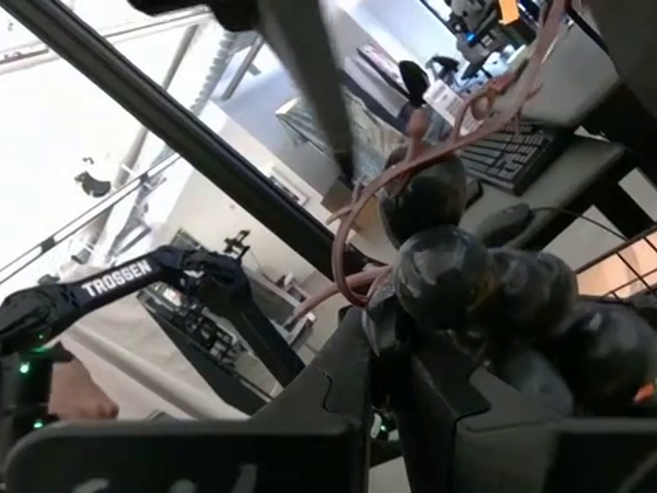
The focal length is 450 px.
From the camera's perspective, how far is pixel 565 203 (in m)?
0.66

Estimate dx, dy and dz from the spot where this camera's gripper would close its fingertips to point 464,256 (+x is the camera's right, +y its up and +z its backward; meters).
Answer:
(0.016, 0.017, 0.013)

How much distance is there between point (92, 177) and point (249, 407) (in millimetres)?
3314

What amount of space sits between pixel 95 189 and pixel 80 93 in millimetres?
1155

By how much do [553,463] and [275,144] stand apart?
5.45 m

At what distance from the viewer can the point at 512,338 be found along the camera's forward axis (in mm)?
112

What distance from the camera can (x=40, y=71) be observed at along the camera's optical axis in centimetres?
326.0

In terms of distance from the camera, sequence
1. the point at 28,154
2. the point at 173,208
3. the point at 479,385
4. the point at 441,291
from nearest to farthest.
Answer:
the point at 479,385 < the point at 441,291 < the point at 28,154 < the point at 173,208

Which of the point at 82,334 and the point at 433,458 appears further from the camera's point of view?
the point at 82,334

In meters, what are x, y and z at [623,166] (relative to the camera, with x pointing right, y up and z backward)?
(0.430, 0.117, -0.630)

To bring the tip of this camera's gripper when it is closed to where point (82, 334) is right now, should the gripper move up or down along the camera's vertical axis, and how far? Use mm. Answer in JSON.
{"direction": "down", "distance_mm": 367}

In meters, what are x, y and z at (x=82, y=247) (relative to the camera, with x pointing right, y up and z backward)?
(-2.327, -0.008, -4.246)

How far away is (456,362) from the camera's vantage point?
0.07 meters

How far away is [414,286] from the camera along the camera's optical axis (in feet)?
0.31

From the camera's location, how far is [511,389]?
2.56 inches

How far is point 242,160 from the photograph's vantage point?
18.57 inches

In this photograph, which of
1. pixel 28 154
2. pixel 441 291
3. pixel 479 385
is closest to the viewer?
pixel 479 385

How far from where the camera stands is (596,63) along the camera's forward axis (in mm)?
646

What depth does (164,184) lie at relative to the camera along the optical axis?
4.86 metres

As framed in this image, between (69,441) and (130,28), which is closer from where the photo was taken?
(69,441)

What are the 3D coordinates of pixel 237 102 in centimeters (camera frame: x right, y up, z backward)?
(-105.5, 167.8, -519.4)

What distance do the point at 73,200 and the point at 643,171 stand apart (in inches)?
185.45

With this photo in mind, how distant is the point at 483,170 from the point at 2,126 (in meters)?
3.66

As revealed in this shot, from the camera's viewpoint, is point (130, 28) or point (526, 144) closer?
point (526, 144)

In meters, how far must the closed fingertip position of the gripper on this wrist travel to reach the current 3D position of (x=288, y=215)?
0.38

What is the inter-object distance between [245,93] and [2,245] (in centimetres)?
288.4

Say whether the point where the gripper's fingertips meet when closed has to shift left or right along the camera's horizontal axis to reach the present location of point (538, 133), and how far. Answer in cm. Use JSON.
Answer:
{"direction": "right", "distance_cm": 36.9}
